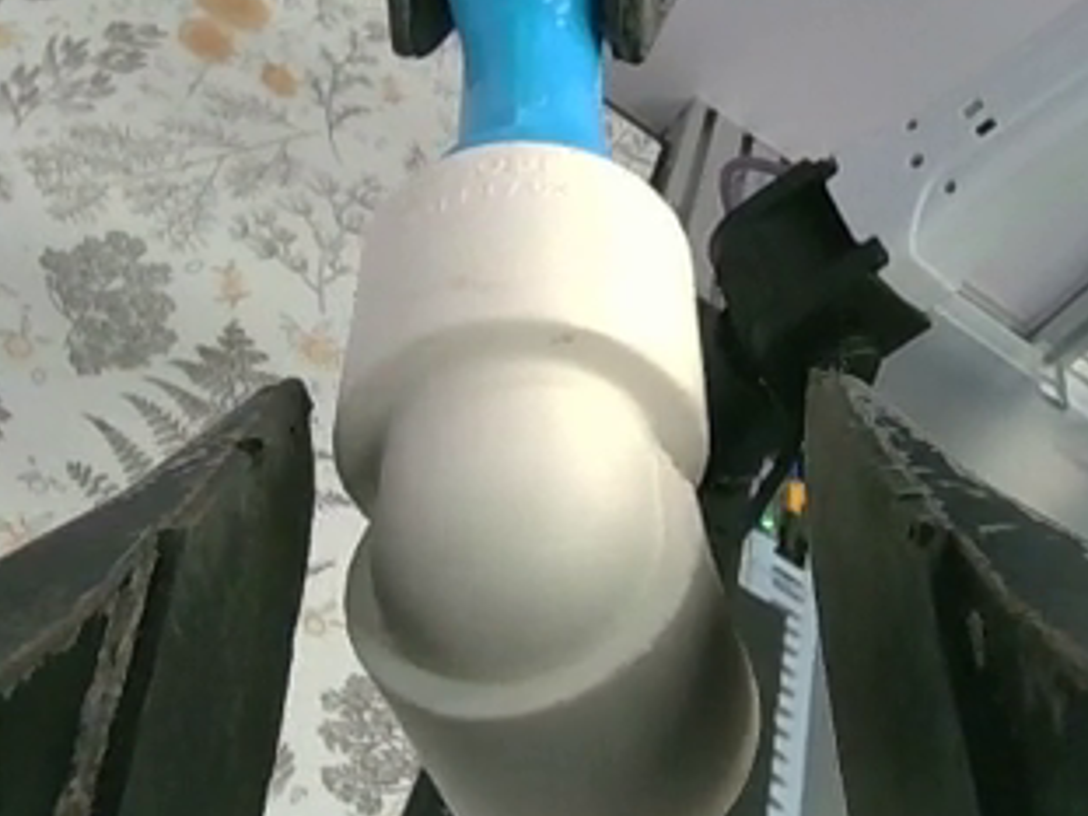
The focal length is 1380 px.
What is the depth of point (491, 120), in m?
0.171
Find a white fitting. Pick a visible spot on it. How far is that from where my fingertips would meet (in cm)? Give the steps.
Where the fingertips would meet: pixel (558, 416), depth ≈ 14.9 cm
White fitting: pixel (537, 607), depth ≈ 11.4 cm
Forward = object depth - fingertip depth = 11.4 - 14.9 = -3.5 cm
Right of the fingertips ≈ -0.1 cm
Down from the fingertips ≈ 1.1 cm
Straight-line distance = √(forward² + right² + down²) = √((-3.5)² + (-0.1)² + 1.1²) = 3.7 cm
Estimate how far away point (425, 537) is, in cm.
11.8
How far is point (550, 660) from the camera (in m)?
0.115
